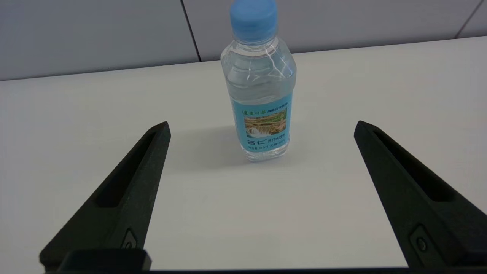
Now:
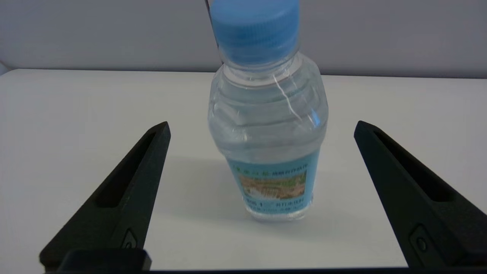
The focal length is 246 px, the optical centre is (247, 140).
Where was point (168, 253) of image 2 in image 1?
[193, 197]
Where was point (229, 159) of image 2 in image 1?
[238, 106]
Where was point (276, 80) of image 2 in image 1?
[267, 52]
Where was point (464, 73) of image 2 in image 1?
[376, 41]
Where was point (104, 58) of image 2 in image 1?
[87, 60]
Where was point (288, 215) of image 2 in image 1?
[274, 152]
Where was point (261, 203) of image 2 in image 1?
[258, 141]
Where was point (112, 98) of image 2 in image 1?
[104, 95]
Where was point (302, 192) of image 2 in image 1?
[284, 127]
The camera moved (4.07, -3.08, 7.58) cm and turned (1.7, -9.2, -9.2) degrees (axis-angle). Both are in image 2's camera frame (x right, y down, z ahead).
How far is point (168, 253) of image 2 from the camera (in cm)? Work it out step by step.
Match in image 1: (193, 197)
Lens distortion: small
Without the rotation = (193, 197) rotated by (-1.7, 9.2, 9.2) degrees = (224, 197)
Disparity in x = 224 - 168 = 56 px
Pixels from centre = 224 - 247 = -23 px
Depth = (focal length * move right - pixels from centre * move ahead) / disparity = (246 * 4.07 - (-23) * 7.58) / 56 = (1001.22 - (-174.34)) / 56 = 1175.56 / 56 = 21.0 cm
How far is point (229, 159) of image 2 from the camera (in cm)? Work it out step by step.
Match in image 1: (238, 106)
Lens distortion: small
Without the rotation = (238, 106) rotated by (-1.7, 9.2, 9.2) degrees = (282, 115)
Disparity in x = 282 - 229 = 53 px
Pixels from centre = 282 - 247 = 35 px
Depth = (focal length * move right - pixels from centre * move ahead) / disparity = (246 * 4.07 - 35 * 7.58) / 53 = (1001.22 - 265.3) / 53 = 735.92 / 53 = 13.9 cm
